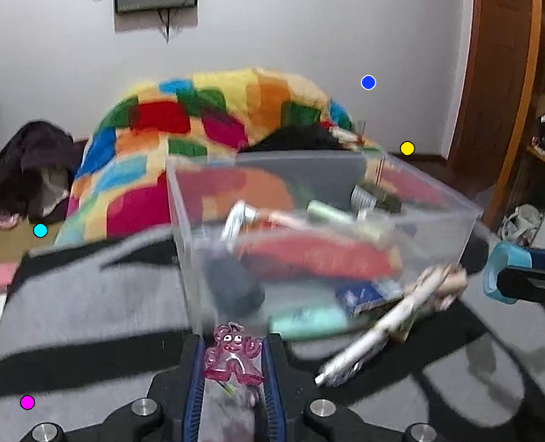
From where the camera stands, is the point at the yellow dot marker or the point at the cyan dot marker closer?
point at the cyan dot marker
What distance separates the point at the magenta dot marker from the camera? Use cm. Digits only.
13.4
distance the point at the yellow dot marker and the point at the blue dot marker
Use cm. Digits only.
66.1
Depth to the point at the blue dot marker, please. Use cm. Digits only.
195.4
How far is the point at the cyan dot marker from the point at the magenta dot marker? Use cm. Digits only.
77.5
